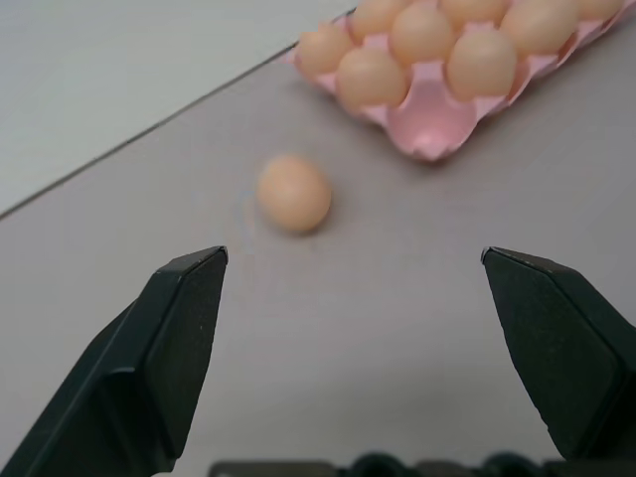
* **measured depth of the surface at (305, 272) (inches):** 7.7
* **larger camera distance the surface at (159, 281) or the surface at (19, 219):** surface at (19, 219)
* **the surface at (511, 284) to the surface at (159, 281) straight line (inches):** 3.0
* **the surface at (19, 219) → the surface at (120, 344) length (inches):** 9.7
* **the surface at (341, 291) depth value (inches):** 7.3
